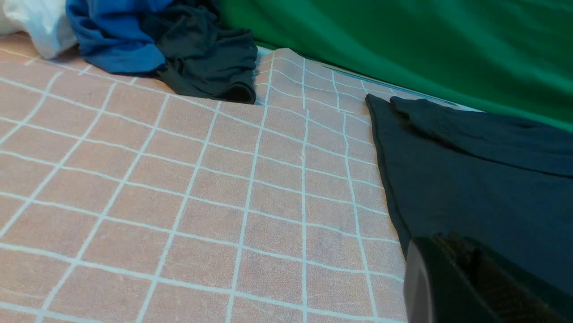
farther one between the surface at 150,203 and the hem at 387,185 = hem at 387,185
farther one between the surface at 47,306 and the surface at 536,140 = surface at 536,140
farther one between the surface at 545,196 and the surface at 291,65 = surface at 291,65
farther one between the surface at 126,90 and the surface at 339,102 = surface at 339,102
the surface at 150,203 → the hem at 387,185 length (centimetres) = 23.1
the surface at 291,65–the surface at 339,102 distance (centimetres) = 8.6
